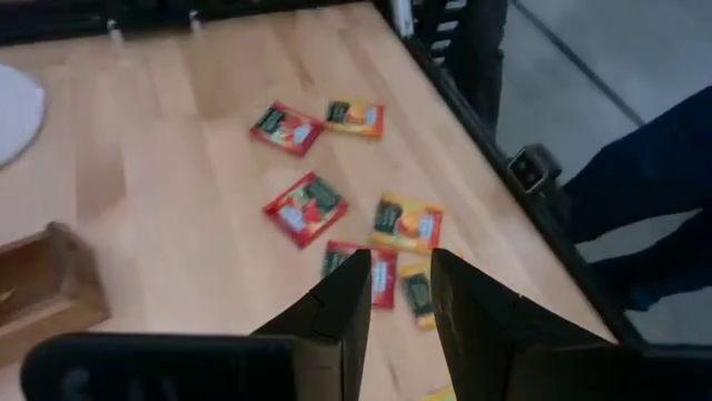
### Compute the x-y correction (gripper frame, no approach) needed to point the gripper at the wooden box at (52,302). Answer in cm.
24.6 cm to the left / 10.9 cm down

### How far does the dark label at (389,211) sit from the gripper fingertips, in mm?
approximately 307 mm

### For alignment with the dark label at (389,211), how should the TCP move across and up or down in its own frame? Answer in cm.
2.4 cm to the right / 9.4 cm down

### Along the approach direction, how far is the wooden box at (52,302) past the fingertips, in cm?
approximately 13.4 cm

